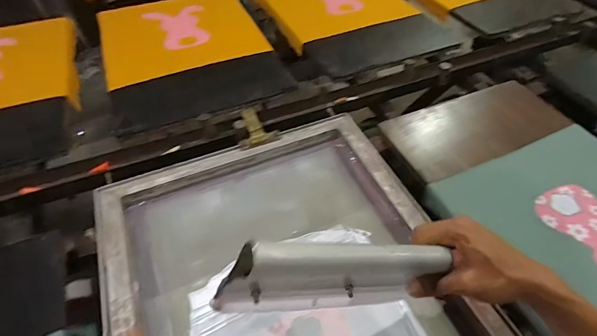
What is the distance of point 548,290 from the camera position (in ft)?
0.997

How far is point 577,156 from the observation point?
0.664 m

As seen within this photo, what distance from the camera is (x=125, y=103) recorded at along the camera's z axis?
785 millimetres

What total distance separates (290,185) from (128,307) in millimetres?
292

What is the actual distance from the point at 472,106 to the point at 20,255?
89.1 centimetres

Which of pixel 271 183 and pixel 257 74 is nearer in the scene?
pixel 271 183

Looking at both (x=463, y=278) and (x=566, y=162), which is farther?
(x=566, y=162)

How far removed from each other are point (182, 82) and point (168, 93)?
1.50 inches

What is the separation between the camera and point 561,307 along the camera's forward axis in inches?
11.71

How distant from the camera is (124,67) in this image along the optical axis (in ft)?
3.052

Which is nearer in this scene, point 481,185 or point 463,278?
point 463,278

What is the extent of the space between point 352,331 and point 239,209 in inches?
10.49

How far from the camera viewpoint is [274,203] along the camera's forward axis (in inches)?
24.02

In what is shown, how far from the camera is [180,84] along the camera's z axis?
78.5cm

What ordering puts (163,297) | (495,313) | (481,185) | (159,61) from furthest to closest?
(159,61) → (481,185) → (163,297) → (495,313)

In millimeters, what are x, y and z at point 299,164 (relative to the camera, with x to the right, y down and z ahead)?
(4, -6, 640)

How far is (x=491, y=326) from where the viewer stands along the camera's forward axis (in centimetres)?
43.3

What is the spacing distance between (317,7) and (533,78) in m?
0.678

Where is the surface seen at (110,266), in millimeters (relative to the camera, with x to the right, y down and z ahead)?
(-262, 138, 521)

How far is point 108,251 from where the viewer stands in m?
0.534

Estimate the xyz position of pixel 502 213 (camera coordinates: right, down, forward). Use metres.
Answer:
(0.344, 0.077, 0.572)

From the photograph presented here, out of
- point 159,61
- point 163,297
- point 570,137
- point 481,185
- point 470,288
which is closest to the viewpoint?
point 470,288

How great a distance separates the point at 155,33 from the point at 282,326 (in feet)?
2.872
